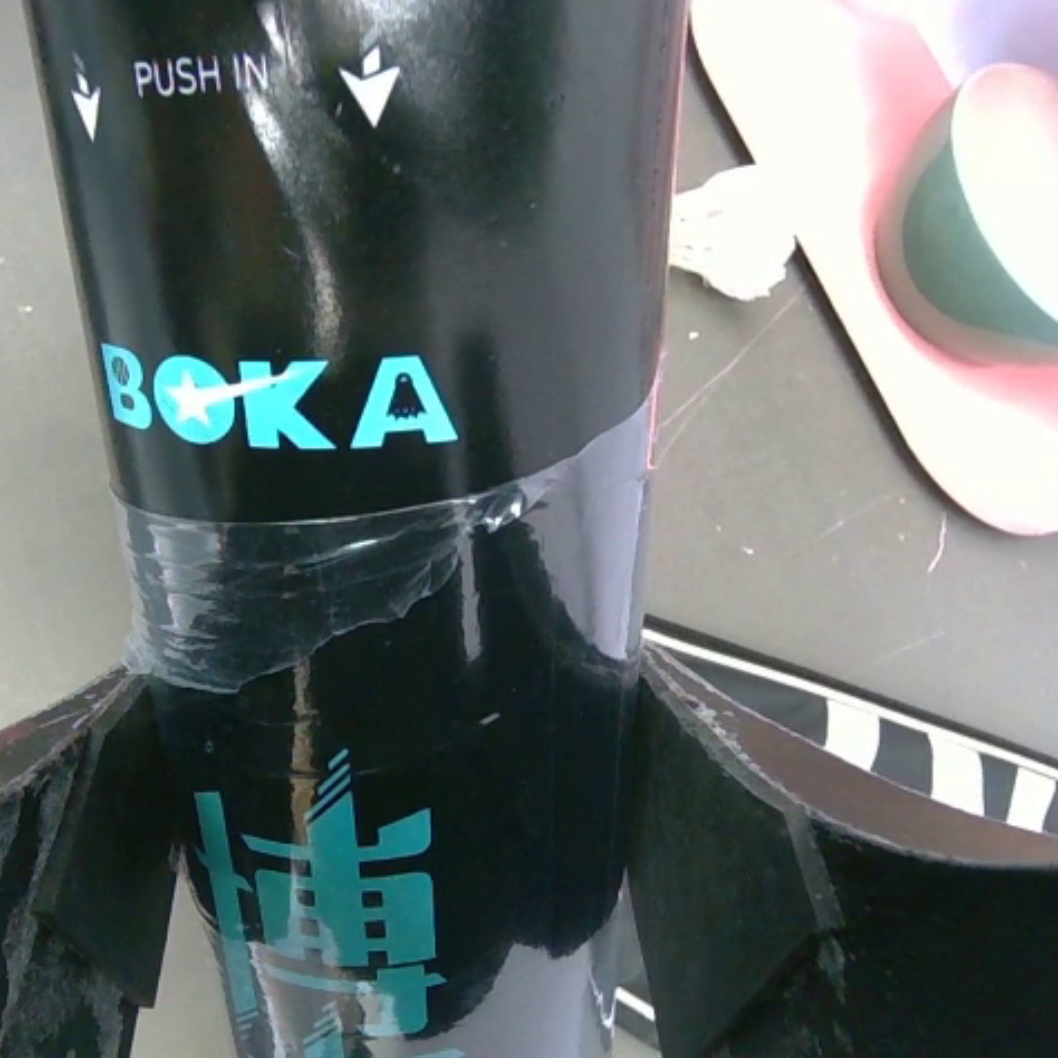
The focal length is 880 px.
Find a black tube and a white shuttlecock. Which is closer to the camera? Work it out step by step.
Black tube: pixel (369, 210), depth ~ 6.7 cm
White shuttlecock: pixel (731, 237), depth ~ 41.6 cm
Depths: 6.7 < 41.6
Closer: black tube
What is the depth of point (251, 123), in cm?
6.4
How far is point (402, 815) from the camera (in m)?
0.092
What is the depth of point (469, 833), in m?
0.095
